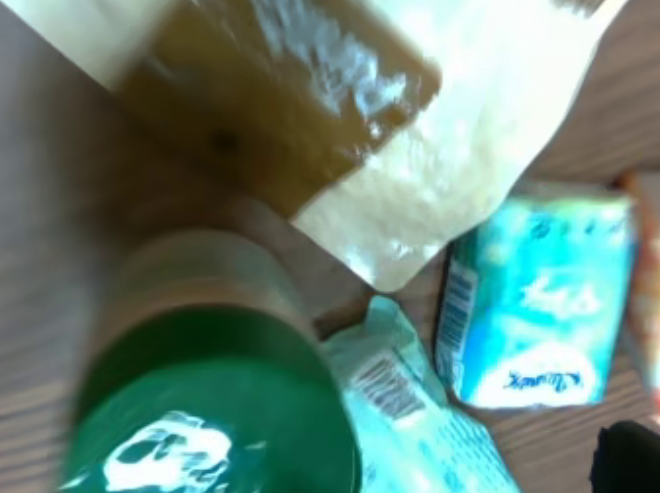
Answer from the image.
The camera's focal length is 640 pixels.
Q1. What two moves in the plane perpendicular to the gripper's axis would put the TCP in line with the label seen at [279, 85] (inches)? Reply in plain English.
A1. To line the gripper up with the label seen at [279, 85] in its own frame, it should move 0.2 in left and 1.3 in up.

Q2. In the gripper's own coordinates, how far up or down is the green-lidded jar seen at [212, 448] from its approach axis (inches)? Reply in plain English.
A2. The TCP, moving up or down in the gripper's frame to center on the green-lidded jar seen at [212, 448], needs to go 1.1 in down.

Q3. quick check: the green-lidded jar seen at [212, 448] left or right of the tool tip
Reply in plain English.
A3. In this image, the green-lidded jar seen at [212, 448] sits on the gripper's left.

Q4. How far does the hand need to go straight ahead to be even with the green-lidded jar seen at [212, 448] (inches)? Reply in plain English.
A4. In the pointing direction, the distance still to close between the jaws and the green-lidded jar seen at [212, 448] is 1.1 in.

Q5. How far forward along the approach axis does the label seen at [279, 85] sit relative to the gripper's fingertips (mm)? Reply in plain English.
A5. In the pointing direction, the distance still to close between the jaws and the label seen at [279, 85] is 102 mm.

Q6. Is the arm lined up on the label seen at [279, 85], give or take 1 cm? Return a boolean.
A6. false

